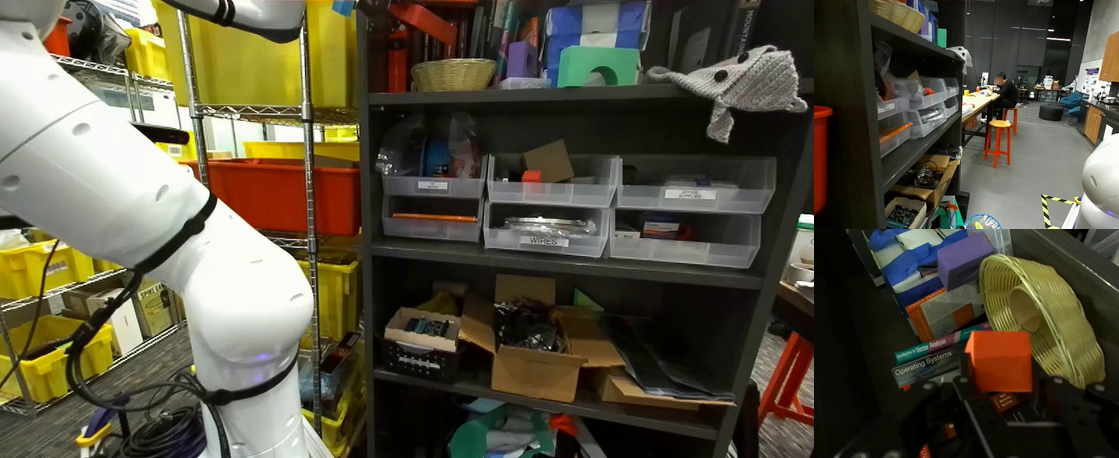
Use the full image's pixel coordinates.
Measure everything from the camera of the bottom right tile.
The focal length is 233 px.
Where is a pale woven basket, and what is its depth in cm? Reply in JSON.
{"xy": [1072, 311], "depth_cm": 25.1}
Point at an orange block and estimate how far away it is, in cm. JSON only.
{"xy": [1002, 359], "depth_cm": 14.8}
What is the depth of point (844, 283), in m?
0.815
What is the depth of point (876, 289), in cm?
77.7
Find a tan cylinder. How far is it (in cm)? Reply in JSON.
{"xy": [1025, 308], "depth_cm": 33.0}
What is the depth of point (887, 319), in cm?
70.3
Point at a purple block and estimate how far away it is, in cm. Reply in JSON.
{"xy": [963, 262], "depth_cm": 32.9}
